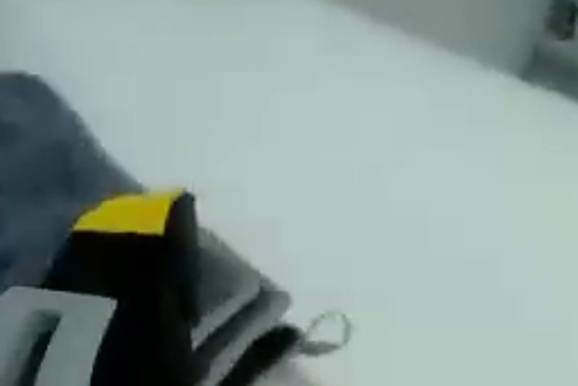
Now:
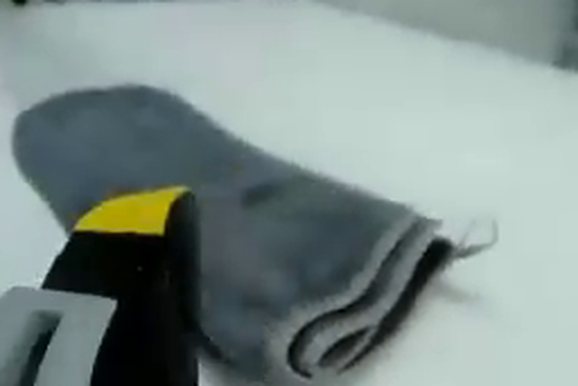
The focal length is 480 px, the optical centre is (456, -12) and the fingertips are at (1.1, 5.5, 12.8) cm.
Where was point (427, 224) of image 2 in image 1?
[273, 301]
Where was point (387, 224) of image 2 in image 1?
[229, 292]
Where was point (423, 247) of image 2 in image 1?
[257, 333]
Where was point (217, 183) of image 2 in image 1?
[73, 196]
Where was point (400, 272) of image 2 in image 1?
[226, 357]
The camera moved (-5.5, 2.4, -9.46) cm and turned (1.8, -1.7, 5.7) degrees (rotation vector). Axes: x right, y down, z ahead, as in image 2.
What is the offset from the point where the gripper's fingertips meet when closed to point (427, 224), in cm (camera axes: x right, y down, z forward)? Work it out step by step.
In image 1: (273, 301)
Lens distortion: too large to triangulate
Depth ≈ 28.8 cm
Right of the camera ≈ -1.9 cm
Down from the camera ≈ 15.6 cm
From the fingertips = (right, down, depth) - fingertips = (-1.9, 15.6, 28.8) - (1.1, 5.5, 12.8) = (-3.0, 10.1, 16.0) cm
Would the fingertips close on that exact spot? no
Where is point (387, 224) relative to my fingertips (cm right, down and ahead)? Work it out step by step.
In image 1: (229, 292)
Lens distortion: too large to triangulate
Depth ≈ 27.7 cm
Right of the camera ≈ -4.4 cm
Down from the camera ≈ 15.1 cm
From the fingertips = (right, down, depth) - fingertips = (-4.4, 15.1, 27.7) - (1.1, 5.5, 12.8) = (-5.5, 9.6, 14.9) cm
Would the fingertips close on that exact spot? no
